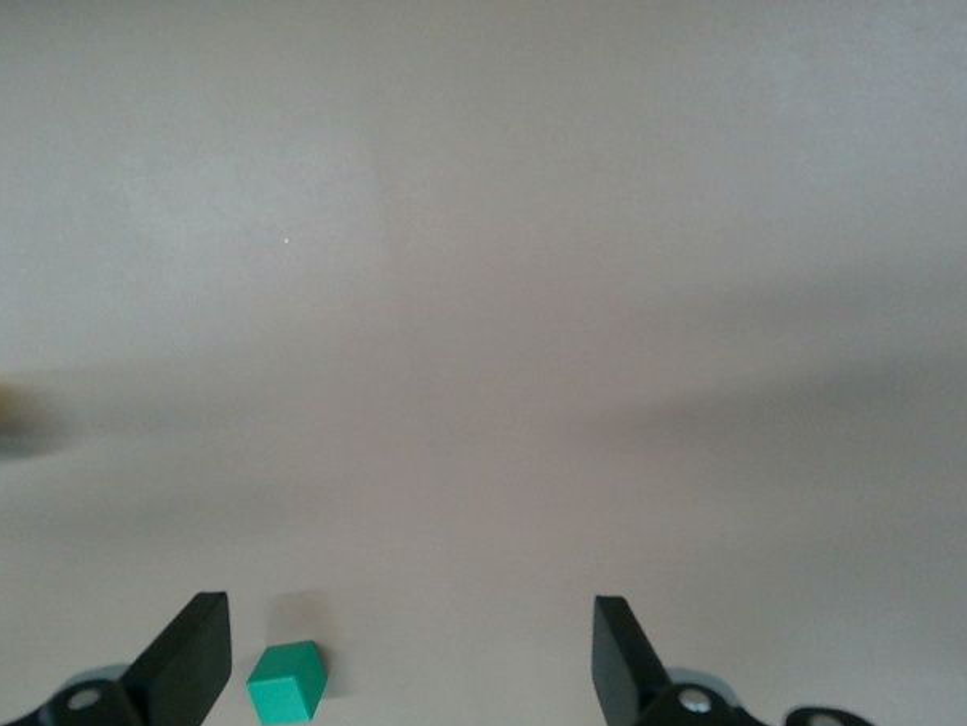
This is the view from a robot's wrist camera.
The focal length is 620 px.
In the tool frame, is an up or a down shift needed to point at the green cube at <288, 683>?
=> down
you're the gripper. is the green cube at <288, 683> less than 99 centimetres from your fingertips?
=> yes
